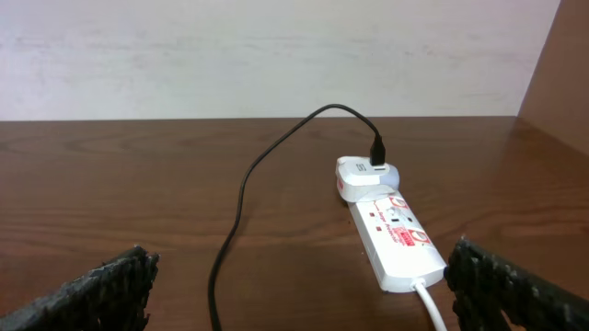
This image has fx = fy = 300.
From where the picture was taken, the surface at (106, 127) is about 22.2 inches away.
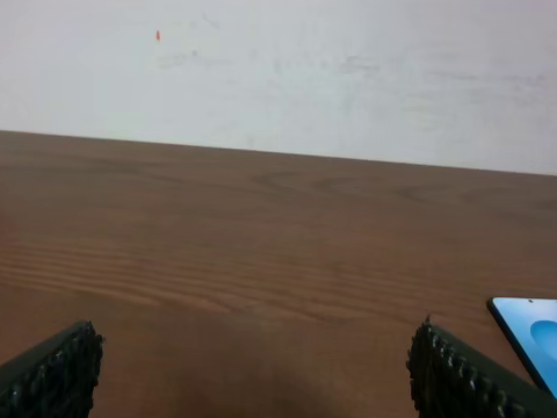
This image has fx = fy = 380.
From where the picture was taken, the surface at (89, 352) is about 3.5 inches away.
